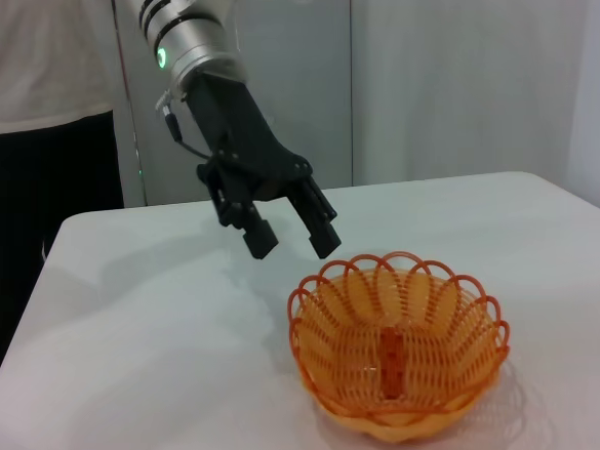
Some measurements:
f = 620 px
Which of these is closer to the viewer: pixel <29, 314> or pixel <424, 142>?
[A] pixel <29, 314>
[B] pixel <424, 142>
A
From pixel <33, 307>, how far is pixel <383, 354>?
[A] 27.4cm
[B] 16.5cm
A
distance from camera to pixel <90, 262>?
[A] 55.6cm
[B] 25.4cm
A
